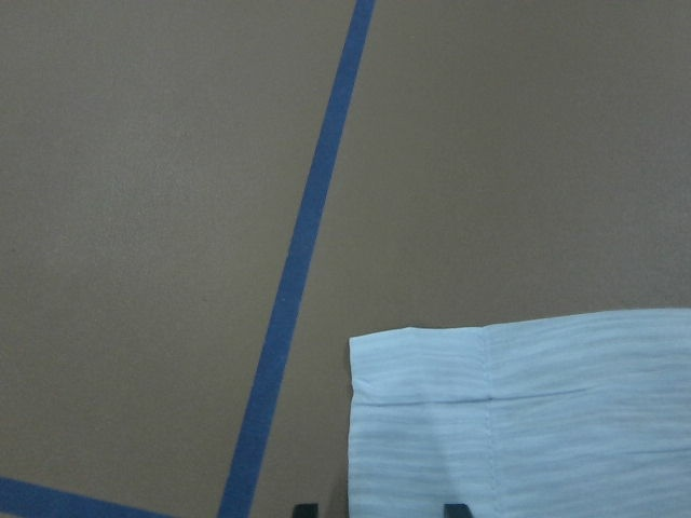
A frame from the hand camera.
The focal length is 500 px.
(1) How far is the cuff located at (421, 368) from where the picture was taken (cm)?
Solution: 17.6 cm
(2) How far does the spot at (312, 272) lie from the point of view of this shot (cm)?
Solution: 19.7 cm
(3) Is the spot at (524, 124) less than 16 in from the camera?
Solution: yes
